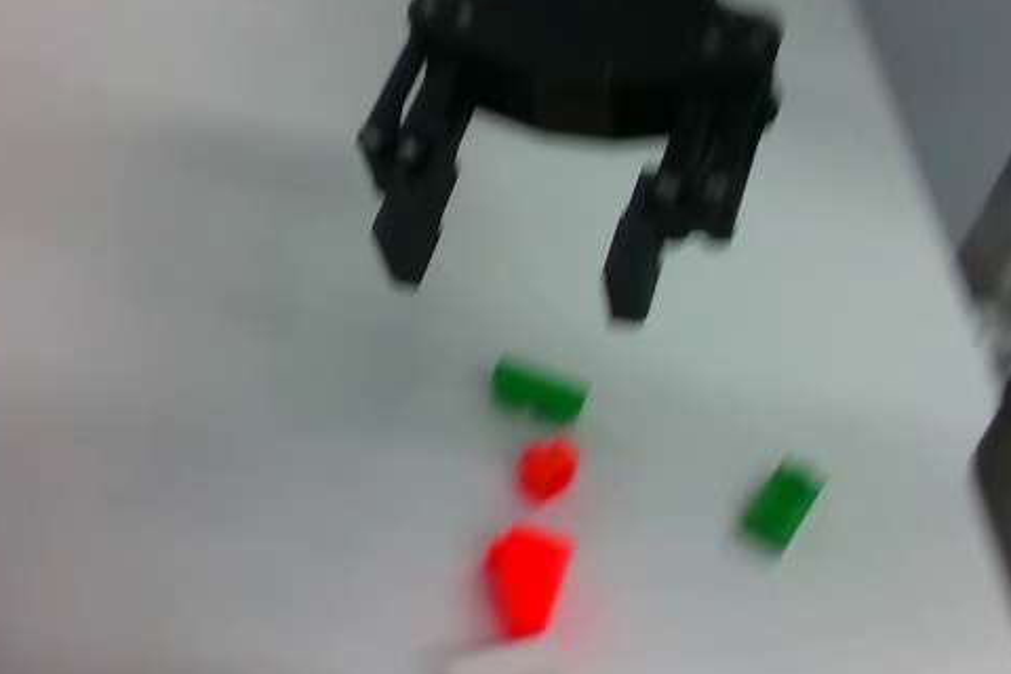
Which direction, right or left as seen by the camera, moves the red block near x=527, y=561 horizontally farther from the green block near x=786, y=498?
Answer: left
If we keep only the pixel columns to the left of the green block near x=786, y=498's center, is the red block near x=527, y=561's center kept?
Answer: yes
